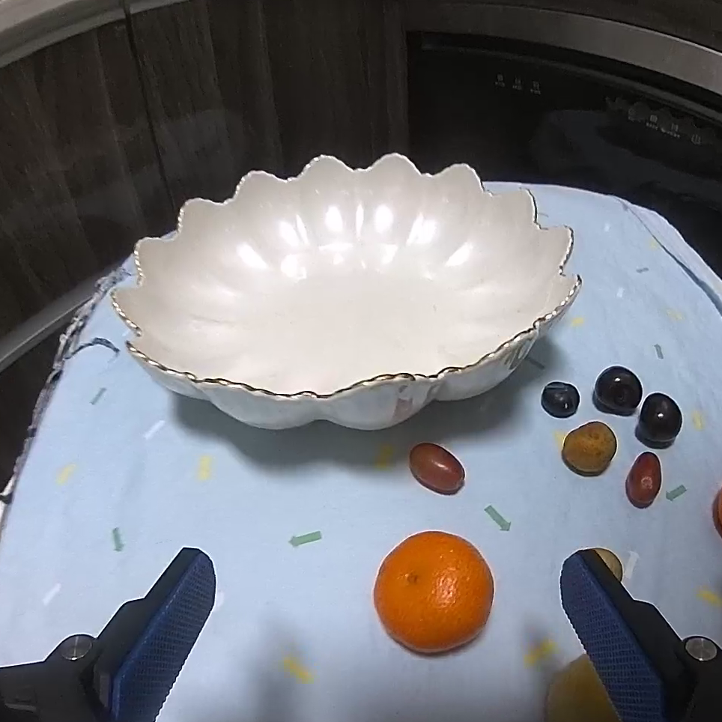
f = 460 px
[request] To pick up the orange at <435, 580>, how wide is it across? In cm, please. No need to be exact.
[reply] Around 4 cm.
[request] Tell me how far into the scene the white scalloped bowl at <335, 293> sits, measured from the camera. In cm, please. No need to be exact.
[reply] Around 32 cm.
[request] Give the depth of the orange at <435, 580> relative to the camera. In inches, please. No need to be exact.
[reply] Around 6 in.
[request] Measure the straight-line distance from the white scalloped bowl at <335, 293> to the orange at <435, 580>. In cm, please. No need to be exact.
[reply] Around 23 cm.
